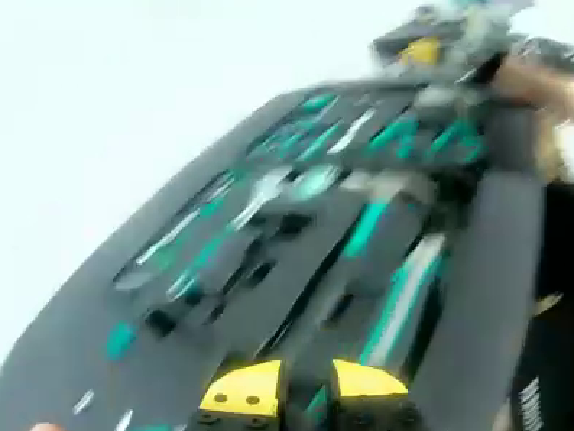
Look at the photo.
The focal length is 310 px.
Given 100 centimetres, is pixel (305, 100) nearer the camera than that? yes
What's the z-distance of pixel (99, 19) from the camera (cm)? around 48.0 centimetres
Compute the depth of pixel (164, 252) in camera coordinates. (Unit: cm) around 35.3 centimetres
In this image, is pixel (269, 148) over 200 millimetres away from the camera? yes
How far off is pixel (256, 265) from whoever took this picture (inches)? around 10.8 inches
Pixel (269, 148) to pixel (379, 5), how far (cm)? around 133.9 centimetres
